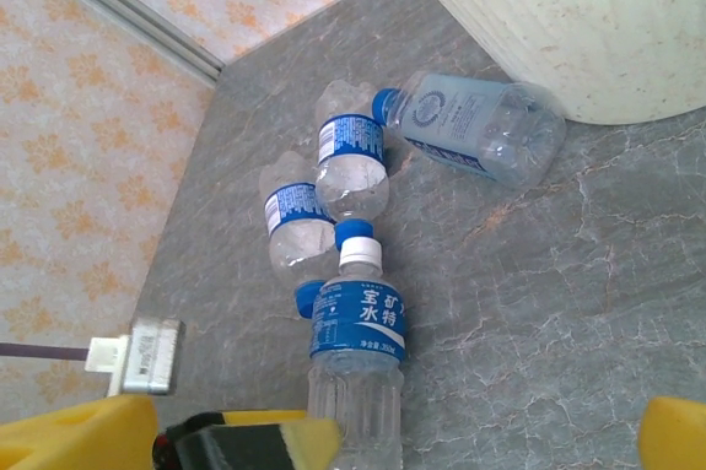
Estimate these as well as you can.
> What lateral offset do the fingertips have to make up to be aligned with the small bottle seen at (353, 188), in centimeters? Count right as positive.
-3.6
> If we only count the gripper's forward direction, how far is the small bottle seen at (353, 188) from the fingertips, in centimeters?
29.5
